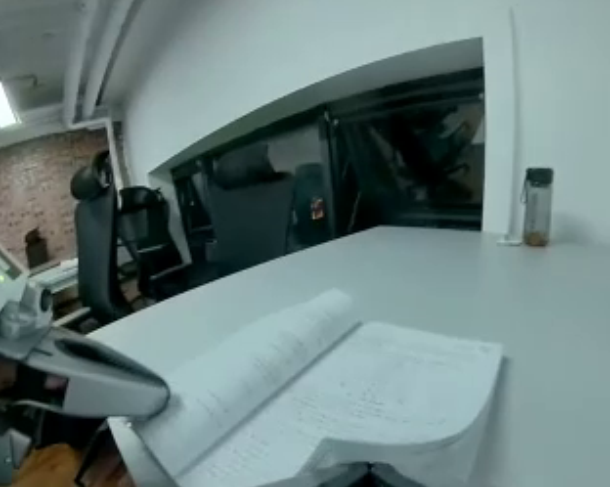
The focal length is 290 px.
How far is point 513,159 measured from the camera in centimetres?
74.5

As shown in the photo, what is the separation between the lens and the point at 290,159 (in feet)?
6.55

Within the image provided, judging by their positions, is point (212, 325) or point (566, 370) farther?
point (212, 325)

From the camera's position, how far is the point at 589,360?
0.642 feet

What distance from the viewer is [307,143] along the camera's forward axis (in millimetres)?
1832

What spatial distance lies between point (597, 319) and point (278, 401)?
1.340 ft

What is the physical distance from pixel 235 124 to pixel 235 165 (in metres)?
0.49

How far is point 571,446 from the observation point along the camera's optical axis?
0.12 m

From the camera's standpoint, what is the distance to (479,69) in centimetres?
97.3

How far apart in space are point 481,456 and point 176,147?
2.80 meters

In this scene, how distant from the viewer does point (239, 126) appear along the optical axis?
6.261 feet

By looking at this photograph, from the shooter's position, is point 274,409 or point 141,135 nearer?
point 274,409

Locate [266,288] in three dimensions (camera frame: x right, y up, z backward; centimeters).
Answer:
(-7.8, -8.9, -60.0)

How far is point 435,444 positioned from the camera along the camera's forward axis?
0.16 metres

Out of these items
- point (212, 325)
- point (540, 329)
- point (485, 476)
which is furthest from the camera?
point (212, 325)

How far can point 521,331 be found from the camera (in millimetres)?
276

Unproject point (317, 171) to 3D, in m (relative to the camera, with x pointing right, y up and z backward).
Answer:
(0.069, 0.434, -1.819)

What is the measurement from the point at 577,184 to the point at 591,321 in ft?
1.94

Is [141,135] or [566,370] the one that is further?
[141,135]

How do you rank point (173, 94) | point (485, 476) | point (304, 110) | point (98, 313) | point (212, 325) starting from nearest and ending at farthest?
point (485, 476) → point (212, 325) → point (98, 313) → point (304, 110) → point (173, 94)

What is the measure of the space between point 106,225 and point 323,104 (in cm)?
117.0

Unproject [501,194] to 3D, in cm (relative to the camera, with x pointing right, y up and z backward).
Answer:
(57.6, 17.6, -78.4)

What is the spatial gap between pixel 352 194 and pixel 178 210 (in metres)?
2.43
